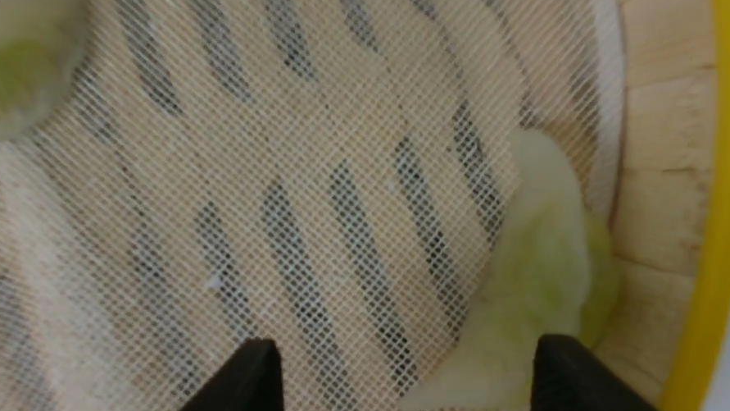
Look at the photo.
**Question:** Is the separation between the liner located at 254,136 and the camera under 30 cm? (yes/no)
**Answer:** Yes.

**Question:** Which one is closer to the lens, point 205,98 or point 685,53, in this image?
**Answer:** Point 685,53.

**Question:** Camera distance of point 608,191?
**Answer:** 15.5 cm.

